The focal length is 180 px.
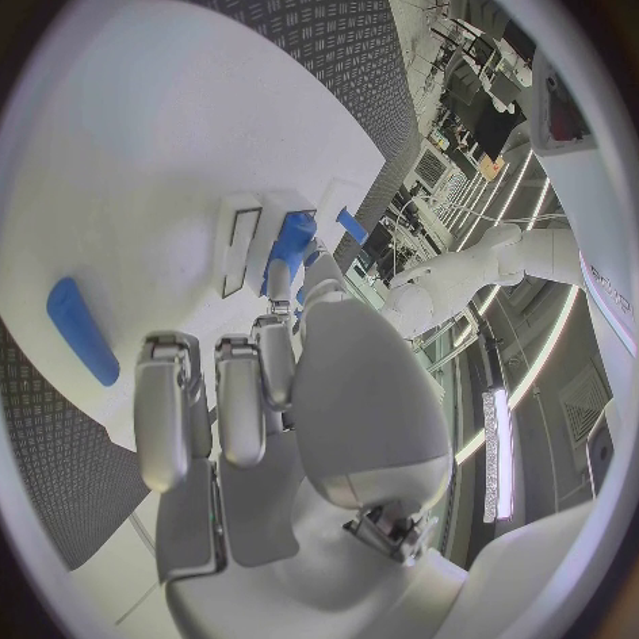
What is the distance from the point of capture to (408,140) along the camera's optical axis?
278 millimetres

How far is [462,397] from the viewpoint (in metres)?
2.099

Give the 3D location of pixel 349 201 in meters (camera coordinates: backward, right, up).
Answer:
(-0.235, 0.043, 0.132)

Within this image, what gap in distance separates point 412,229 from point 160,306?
860mm

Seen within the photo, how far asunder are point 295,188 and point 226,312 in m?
0.102

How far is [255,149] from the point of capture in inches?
2.98

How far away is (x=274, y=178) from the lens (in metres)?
0.101

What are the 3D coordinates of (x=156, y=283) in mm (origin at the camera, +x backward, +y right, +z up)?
(-71, -83, 15)

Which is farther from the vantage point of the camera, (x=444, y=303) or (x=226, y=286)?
(x=444, y=303)

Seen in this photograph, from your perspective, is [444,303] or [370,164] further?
[444,303]

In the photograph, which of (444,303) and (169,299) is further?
(444,303)

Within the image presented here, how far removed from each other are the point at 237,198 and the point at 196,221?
0.078ft

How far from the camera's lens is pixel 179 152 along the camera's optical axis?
1.83 inches

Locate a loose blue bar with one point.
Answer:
(80, 331)

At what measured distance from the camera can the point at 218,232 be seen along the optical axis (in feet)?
0.293

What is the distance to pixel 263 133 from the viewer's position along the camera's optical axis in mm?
73

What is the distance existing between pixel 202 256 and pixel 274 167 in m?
0.060

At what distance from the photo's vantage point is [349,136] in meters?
0.132
